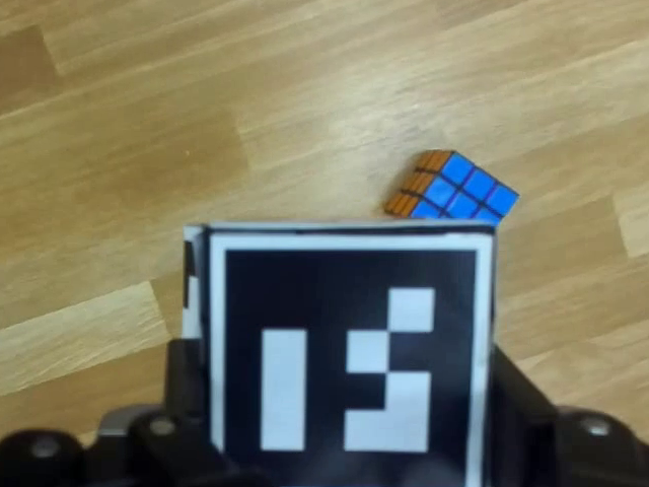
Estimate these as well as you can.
How much further from the lens than pixel column 371, row 435 is pixel column 171, row 36 (m)?
Just about 0.139m.
What's the length of the vector from pixel column 171, row 36 to the mini cube at column 454, row 193 (m)?
Around 0.122m.
Give the depth of the mini cube at column 454, row 193 relative to the camera. Answer in m.
That's 0.281m.
how far away is pixel column 273, row 9 from pixel column 371, row 435
Answer in m.
Somewhere around 0.195m.
how far apart pixel column 179, row 275 and pixel column 335, row 461
Answer in m.
Straight line: 0.166m.
So how far away from us is pixel column 273, row 9 in this picture (m)?
Maybe 0.294m.
Estimate how far from the lens pixel column 586, row 195 is. Answer in m.
Pixel column 586, row 195 sits about 0.322m away.
